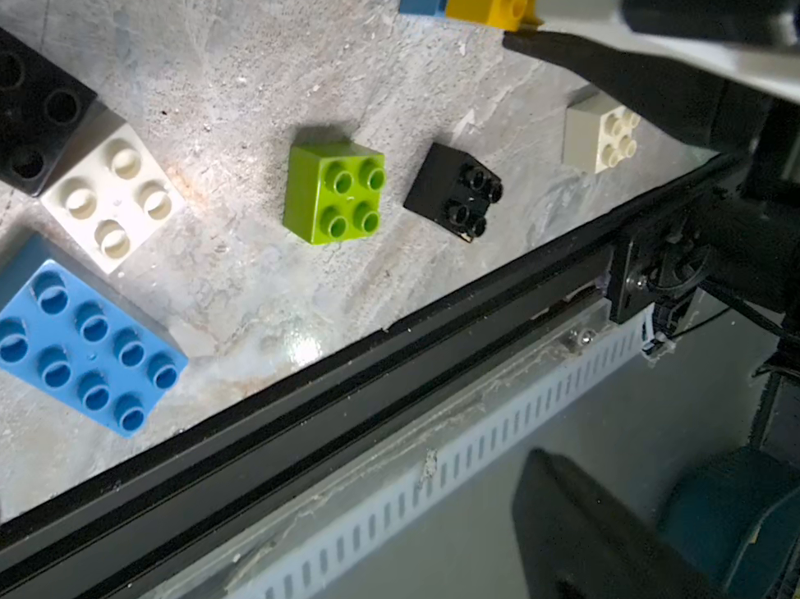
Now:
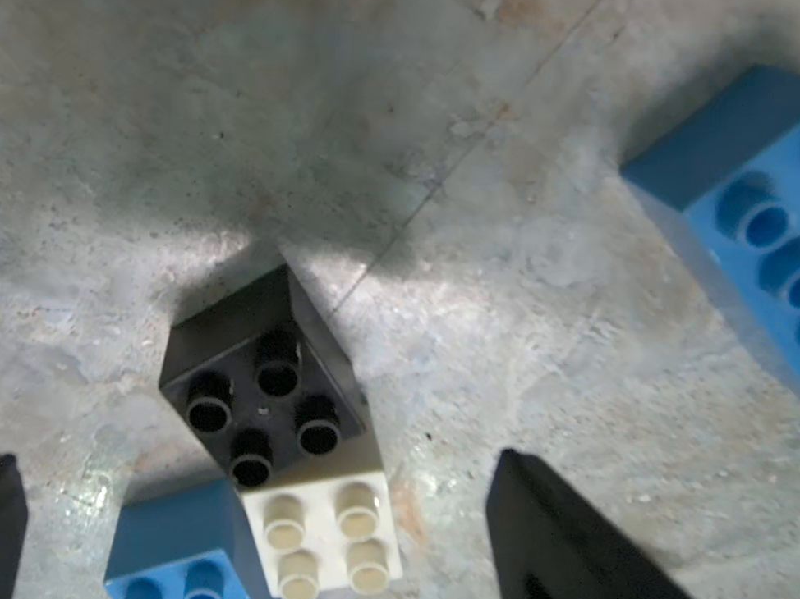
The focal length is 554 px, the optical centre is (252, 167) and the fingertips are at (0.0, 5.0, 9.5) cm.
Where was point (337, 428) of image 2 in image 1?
[71, 91]
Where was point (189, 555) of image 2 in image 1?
[28, 280]
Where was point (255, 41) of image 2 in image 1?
out of view
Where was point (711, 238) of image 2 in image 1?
out of view
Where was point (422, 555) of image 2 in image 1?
[211, 212]
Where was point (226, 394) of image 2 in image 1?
out of view
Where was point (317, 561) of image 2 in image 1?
[123, 223]
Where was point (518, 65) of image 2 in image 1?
out of view
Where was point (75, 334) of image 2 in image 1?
out of view
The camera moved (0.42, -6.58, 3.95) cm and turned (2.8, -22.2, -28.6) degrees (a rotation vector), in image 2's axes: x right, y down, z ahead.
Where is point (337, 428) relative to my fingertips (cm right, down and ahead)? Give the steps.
Match in image 1: (71, 91)
Lens distortion: small
With the camera's turn undone = (71, 91) rotated by (-2.8, 22.2, 28.6) degrees = (333, 97)
Shift in y = 97 − 428 = -331 px
Pixels from centre = 97 − 167 = -70 px
Depth = (focal length × move down − pixels from centre × move ahead) ÷ shift = (554 × (-6.58) − (-70) × 3.95) ÷ (-331) = (-3645.32 − (-276.5)) ÷ (-331) = -3368.82 ÷ (-331) = 10.2 cm
Right of the camera ≈ 1.6 cm
Down from the camera ≈ 4.5 cm
Offset = (right, down, depth) − fingertips = (1.6, 4.5, 10.2) − (0.0, 5.0, 9.5) = (1.6, -0.5, 0.7) cm
Between the fingers? maybe
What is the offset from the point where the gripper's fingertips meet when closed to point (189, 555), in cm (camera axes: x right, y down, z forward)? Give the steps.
Match in image 1: (28, 280)
Lens distortion: small
With the camera's turn undone = (28, 280) rotated by (-2.8, 22.2, 28.6) degrees = (215, 235)
Shift in y = 235 − 555 = -320 px
Pixels from centre = 235 − 167 = 68 px
Depth = (focal length × move down − pixels from centre × move ahead) ÷ shift = (554 × (-6.58) − 68 × 3.95) ÷ (-320) = (-3645.32 − 268.6) ÷ (-320) = -3913.92 ÷ (-320) = 12.2 cm
Right of the camera ≈ -1.4 cm
Down from the camera ≈ 8.0 cm
Offset = (right, down, depth) − fingertips = (-1.4, 8.0, 12.2) − (0.0, 5.0, 9.5) = (-1.4, 3.0, 2.7) cm
Between the fingers? no
